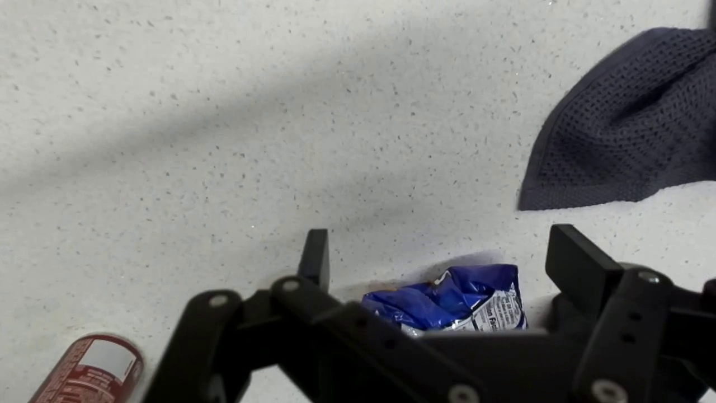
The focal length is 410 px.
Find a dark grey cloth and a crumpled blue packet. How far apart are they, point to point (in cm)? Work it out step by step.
Dark grey cloth: at (626, 123), depth ~ 25.9 cm
Crumpled blue packet: at (447, 297), depth ~ 28.4 cm
Offset in the image plane ~ 15.8 cm
Depth offset = 28.4 - 25.9 = 2.5 cm
Total distance = sqrt(offset in the image plane**2 + depth offset**2) = sqrt(15.8**2 + 2.5**2) = 16.0 cm
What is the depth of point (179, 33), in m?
0.22
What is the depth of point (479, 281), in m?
0.28
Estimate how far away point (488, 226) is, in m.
0.30
